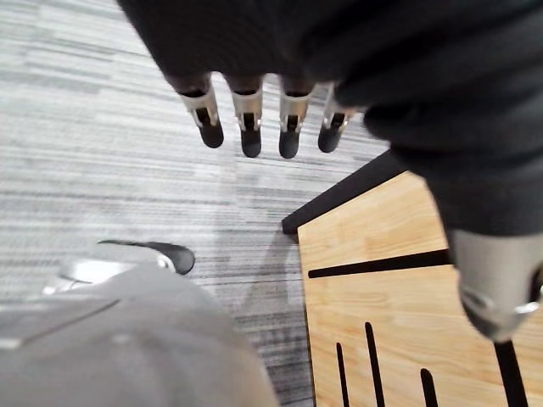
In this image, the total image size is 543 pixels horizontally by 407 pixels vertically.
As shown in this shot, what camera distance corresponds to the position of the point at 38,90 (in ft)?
2.00

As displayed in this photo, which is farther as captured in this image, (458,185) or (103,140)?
(103,140)

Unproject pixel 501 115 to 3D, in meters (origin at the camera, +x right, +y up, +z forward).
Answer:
(0.043, 0.018, 0.049)

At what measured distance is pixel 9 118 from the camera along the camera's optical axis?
574mm

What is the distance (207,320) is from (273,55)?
0.519 ft

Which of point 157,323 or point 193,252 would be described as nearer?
point 157,323

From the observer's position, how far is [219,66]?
0.07m

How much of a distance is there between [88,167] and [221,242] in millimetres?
353

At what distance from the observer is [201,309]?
186mm

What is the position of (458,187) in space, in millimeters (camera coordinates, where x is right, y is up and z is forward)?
(44, 6, 63)

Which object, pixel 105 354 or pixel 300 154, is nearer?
pixel 105 354

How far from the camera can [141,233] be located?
0.60 meters

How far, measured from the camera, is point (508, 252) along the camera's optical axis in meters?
0.07

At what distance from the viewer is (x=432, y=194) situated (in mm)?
75

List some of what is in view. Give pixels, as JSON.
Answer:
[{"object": "wooden stand", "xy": [381, 280]}]

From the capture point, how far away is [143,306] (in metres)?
0.16

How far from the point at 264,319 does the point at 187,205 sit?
0.34 meters

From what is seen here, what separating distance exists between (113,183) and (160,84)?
0.31 m
